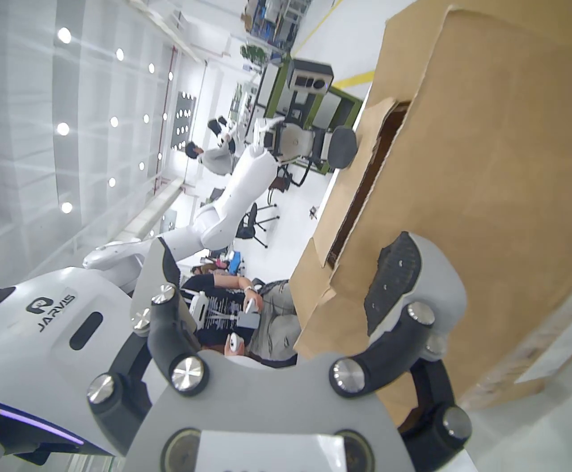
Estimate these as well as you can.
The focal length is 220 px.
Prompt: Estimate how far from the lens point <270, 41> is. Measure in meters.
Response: 4.90 metres.

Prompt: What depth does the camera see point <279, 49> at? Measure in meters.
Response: 4.99 metres.

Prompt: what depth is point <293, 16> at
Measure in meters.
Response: 4.51 metres.

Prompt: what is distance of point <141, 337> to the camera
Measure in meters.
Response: 0.08 metres.

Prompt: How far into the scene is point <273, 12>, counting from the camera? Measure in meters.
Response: 4.47 metres.

